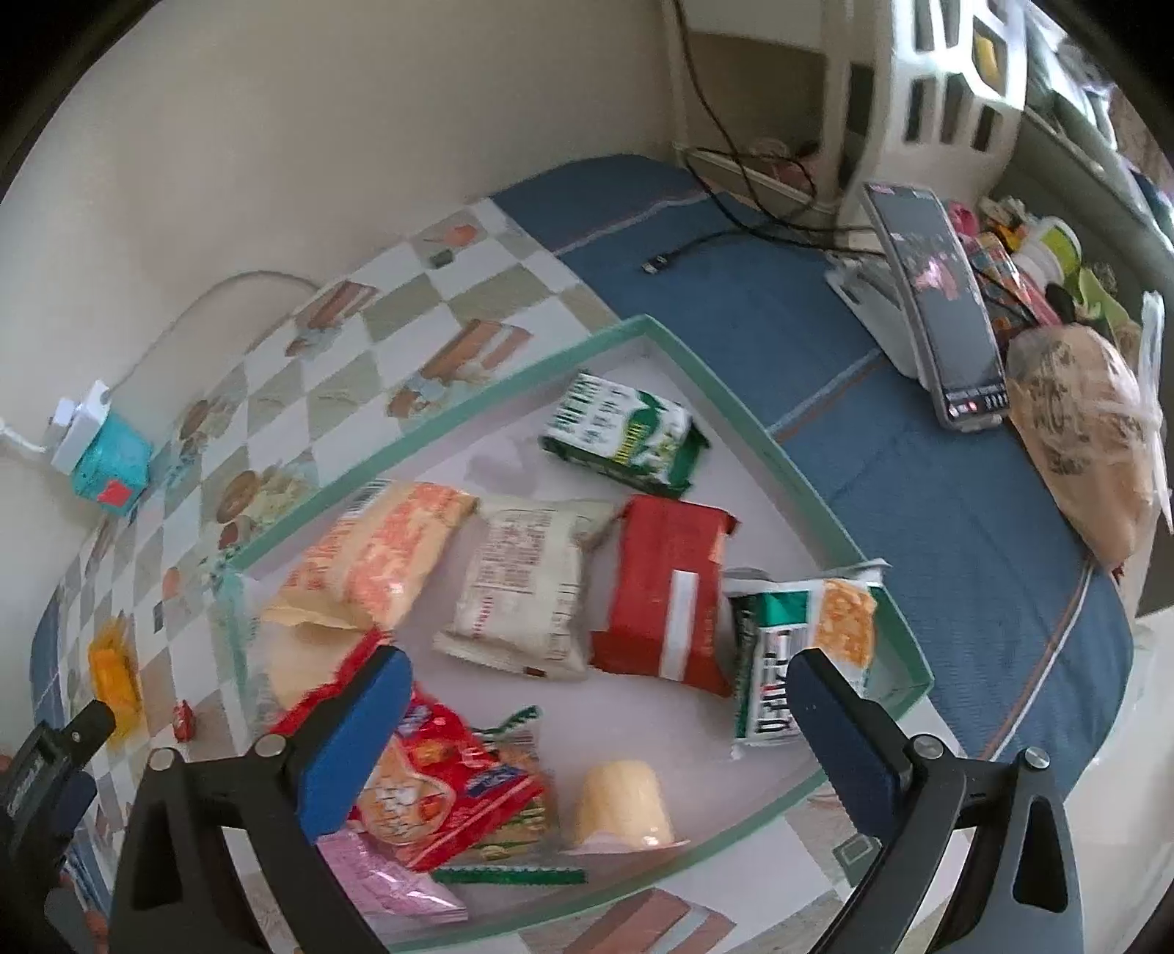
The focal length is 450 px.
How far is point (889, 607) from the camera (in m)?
0.152
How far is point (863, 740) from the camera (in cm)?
6.5
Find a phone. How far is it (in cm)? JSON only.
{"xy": [955, 349], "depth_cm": 19.0}
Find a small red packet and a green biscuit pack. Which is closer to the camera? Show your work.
Small red packet: at (662, 617), depth ~ 16.4 cm
Green biscuit pack: at (625, 432), depth ~ 20.1 cm
Comparison: 16.4 < 20.1
Closer to the camera: small red packet
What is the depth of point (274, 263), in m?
0.306
